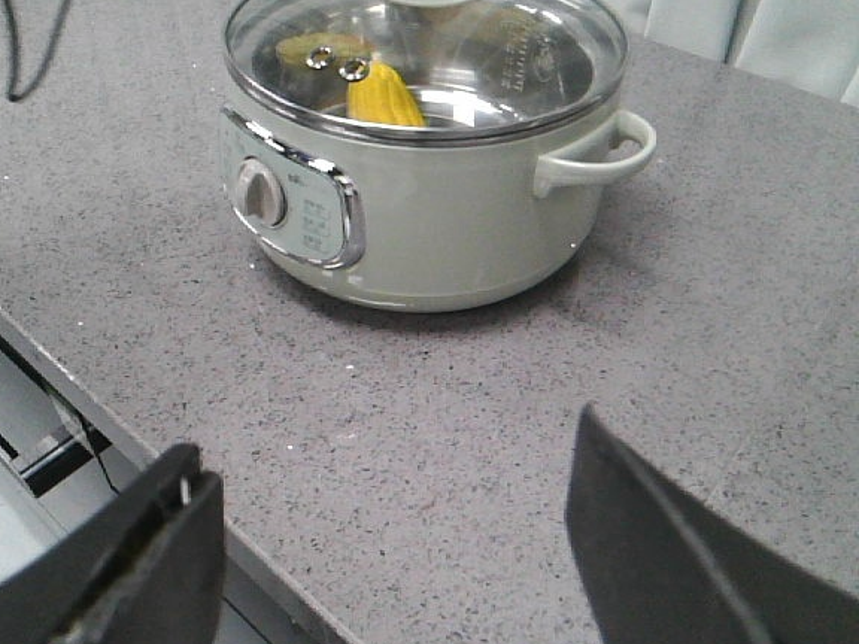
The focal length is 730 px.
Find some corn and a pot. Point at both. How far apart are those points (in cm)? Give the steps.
Corn: at (379, 99), depth ≈ 46.9 cm
Pot: at (439, 199), depth ≈ 37.6 cm
Gap in the image plane ≈ 8.1 cm
Depth gap = 46.9 − 37.6 = 9.3 cm
Distance = √(gap in the image plane² + depth gap²) = √(8.1² + 9.3²) = 12.3 cm
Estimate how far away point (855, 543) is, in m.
0.355
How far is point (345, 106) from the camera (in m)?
0.466
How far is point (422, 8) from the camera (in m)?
0.405
